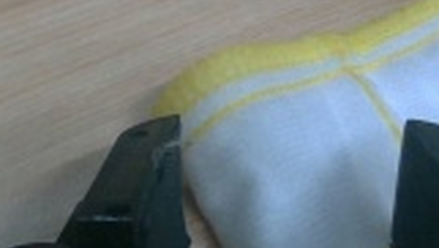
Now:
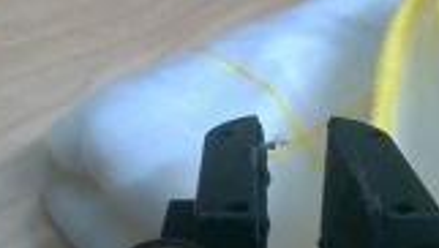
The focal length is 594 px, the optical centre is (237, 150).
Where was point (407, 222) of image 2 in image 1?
on the gripper
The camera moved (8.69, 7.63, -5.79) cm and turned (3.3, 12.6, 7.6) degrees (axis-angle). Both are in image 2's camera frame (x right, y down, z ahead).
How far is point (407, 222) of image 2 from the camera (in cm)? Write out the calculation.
In image 1: it moves with the camera, so can't triangulate
Estimated depth ≈ 7.3 cm
